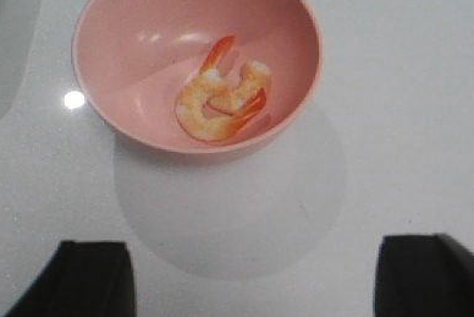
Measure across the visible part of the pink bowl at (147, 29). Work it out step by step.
True size: about 13.0 cm
Edges: (78, 24), (314, 83)
Apparent size = sqrt((314 - 78)^2 + (83 - 24)^2) = 243 px
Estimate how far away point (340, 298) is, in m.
0.317
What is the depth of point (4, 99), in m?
0.367
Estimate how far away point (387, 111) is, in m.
0.377
